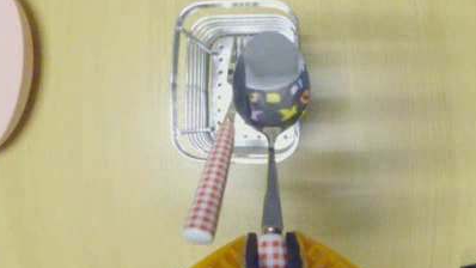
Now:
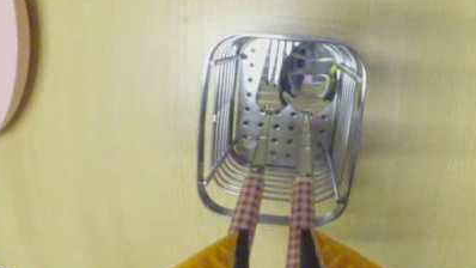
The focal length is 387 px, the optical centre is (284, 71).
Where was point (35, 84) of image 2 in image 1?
[35, 103]
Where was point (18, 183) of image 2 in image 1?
[15, 197]
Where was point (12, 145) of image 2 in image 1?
[12, 160]
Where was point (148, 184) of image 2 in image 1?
[135, 188]
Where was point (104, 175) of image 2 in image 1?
[95, 182]
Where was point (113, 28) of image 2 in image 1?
[104, 48]
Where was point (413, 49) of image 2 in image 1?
[361, 47]
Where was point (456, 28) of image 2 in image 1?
[398, 25]
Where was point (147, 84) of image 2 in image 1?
[133, 94]
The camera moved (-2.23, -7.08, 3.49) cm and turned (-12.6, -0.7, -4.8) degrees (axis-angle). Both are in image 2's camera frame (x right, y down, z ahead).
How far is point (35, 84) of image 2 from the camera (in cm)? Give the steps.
In image 1: (35, 103)
Lens distortion: too large to triangulate
Estimated depth ≈ 29.0 cm
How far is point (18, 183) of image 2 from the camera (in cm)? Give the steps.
In image 1: (15, 197)
Lens distortion: too large to triangulate
Estimated depth ≈ 29.7 cm
